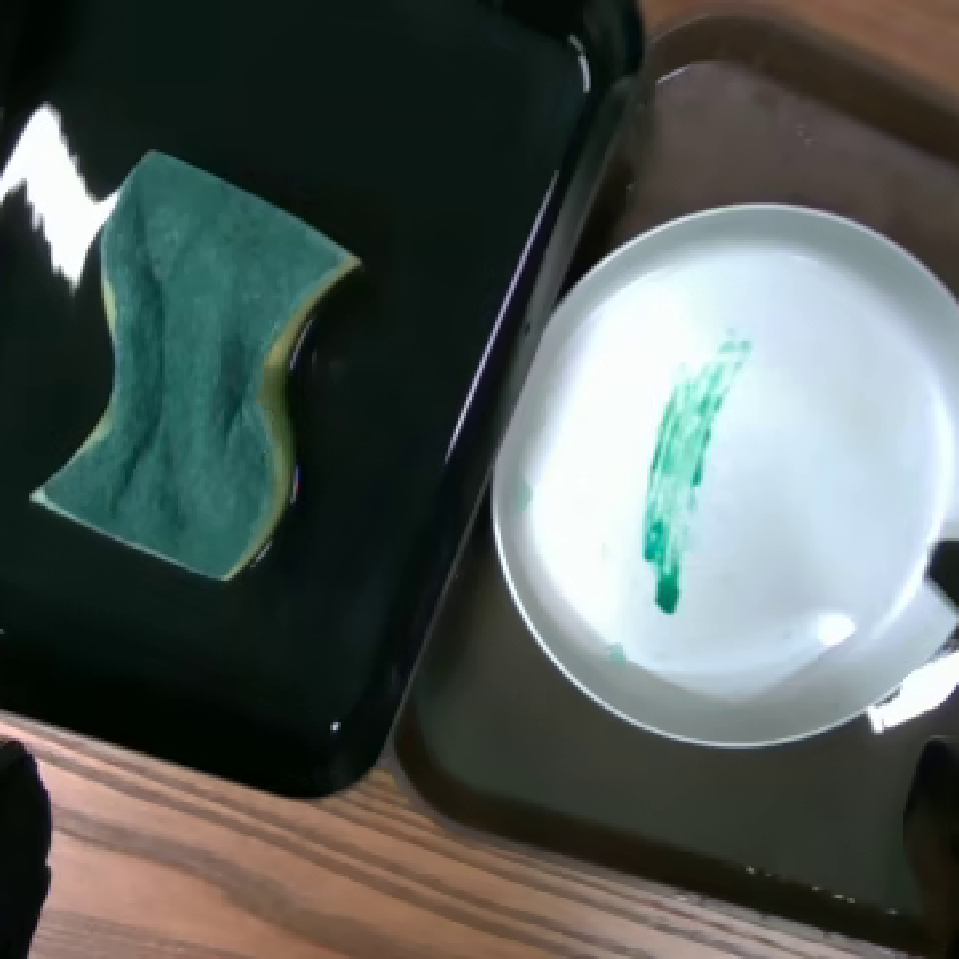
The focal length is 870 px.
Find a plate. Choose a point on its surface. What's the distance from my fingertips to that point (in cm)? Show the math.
Where the fingertips would meet: at (469, 788), depth ≈ 9.5 cm
Plate: at (757, 440), depth ≈ 30.8 cm
Ahead = object depth - fingertip depth = 30.8 - 9.5 = 21.3 cm
Right of the fingertips ≈ 10.1 cm
Down from the fingertips ≈ -4.8 cm
Distance = sqrt(ahead^2 + right^2 + down^2) = sqrt(21.3^2 + 10.1^2 + (-4.8)^2) = 24.1 cm
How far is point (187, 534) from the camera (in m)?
0.26
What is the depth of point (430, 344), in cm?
29.2
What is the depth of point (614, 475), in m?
0.30
